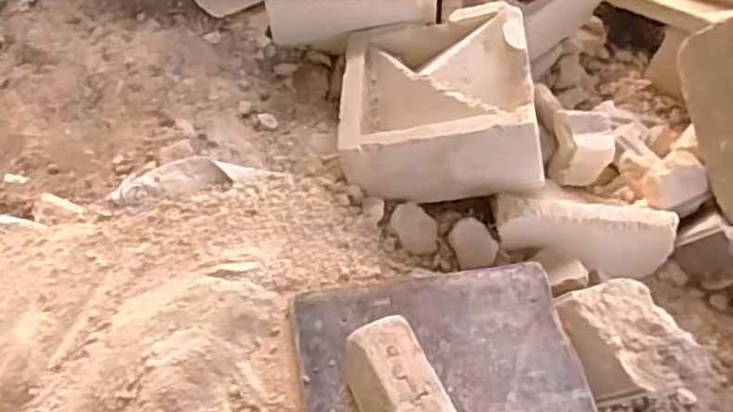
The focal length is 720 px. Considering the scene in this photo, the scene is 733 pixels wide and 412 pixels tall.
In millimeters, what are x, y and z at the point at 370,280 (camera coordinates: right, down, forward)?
(2, 74, 716)

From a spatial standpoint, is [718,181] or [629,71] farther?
[629,71]

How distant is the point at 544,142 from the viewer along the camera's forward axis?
0.842 meters

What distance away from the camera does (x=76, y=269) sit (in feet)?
2.228

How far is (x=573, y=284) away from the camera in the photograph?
2.333ft

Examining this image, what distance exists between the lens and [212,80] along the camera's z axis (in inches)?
34.47

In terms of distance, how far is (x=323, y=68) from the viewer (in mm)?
894

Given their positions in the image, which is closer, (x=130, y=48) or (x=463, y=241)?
(x=463, y=241)

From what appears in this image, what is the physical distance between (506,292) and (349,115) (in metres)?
0.249

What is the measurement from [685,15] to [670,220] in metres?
0.298

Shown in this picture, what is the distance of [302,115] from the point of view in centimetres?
86.0

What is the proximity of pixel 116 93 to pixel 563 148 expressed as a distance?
1.697 feet

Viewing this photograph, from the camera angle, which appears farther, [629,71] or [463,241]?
[629,71]

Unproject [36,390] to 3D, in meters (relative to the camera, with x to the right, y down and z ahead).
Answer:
(-0.281, 0.157, 0.591)

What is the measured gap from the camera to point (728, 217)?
784mm

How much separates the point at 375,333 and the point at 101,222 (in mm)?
346

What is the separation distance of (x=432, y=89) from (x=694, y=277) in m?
0.336

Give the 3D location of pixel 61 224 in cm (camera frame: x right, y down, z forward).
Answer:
(-31.9, 1.9, 73.2)

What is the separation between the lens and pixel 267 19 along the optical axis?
893mm

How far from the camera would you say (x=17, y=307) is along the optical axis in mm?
639

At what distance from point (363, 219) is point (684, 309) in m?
0.352
